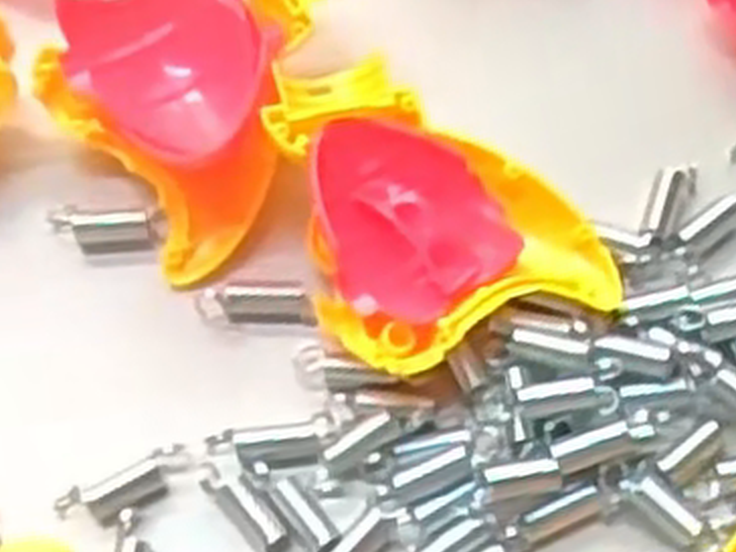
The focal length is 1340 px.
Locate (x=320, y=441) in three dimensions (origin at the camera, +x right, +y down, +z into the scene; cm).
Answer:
(-1.0, 3.3, 26.7)

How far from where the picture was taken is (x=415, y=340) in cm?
26.5

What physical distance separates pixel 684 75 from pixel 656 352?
0.253 feet

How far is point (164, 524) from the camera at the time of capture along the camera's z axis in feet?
0.88

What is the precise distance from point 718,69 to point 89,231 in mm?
148

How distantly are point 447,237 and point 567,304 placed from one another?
0.03 m

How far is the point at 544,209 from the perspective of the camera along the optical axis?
28.2cm

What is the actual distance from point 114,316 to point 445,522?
0.09 metres

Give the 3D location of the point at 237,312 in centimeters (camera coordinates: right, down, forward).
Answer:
(-2.7, 0.8, 28.2)

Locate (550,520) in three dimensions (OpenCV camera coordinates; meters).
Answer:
(0.036, 0.048, 0.261)

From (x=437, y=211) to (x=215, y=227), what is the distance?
4.9 cm

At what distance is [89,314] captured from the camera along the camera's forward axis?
0.29 meters

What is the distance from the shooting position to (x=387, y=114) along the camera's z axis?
27.9cm

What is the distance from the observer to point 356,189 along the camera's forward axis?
27.9 centimetres

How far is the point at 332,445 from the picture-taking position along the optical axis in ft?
0.87

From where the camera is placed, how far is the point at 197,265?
287mm

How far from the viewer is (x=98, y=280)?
0.29 m

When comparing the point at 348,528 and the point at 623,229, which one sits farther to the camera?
the point at 623,229
